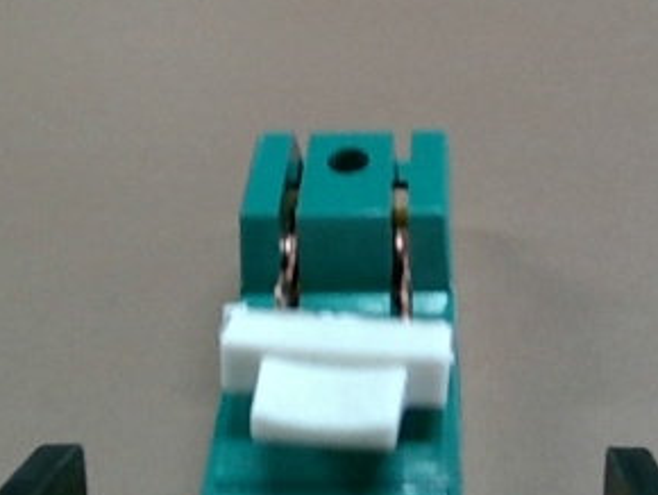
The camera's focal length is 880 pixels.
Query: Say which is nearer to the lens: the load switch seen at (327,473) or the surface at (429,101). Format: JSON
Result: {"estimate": "load switch seen at (327,473)"}
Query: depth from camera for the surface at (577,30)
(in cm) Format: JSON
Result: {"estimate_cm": 29.6}
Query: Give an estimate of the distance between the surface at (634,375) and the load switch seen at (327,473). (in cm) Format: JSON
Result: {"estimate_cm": 8.1}
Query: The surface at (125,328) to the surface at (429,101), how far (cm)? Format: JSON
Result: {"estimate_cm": 11.7}
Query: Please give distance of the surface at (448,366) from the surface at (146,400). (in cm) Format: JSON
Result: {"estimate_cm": 8.4}
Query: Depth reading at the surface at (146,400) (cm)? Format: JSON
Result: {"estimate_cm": 20.3}
